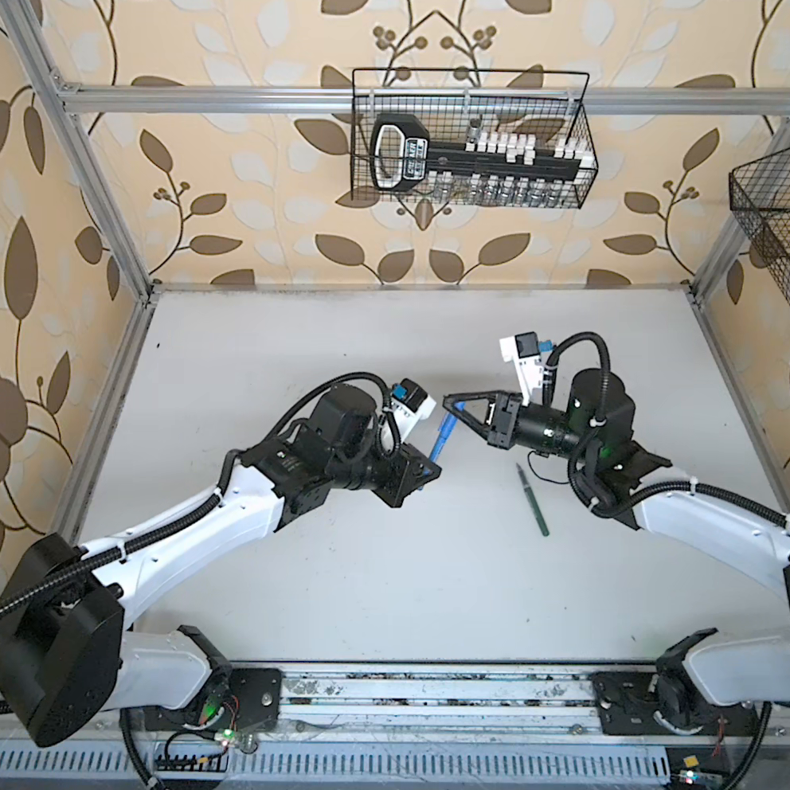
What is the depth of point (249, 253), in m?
1.192
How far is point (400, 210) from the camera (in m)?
1.113
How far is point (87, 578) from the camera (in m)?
0.441
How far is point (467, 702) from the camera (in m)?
0.761
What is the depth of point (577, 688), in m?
0.764
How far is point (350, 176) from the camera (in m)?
0.852
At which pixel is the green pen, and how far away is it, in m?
(535, 510), 0.914 m
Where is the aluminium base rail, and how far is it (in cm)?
(326, 725), 74.2 cm
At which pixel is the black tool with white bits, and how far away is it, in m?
(509, 150), 0.831 m
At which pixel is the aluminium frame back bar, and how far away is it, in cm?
(536, 99), 91.6 cm
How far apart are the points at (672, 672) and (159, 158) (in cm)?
107.4
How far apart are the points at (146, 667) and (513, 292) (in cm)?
93.0
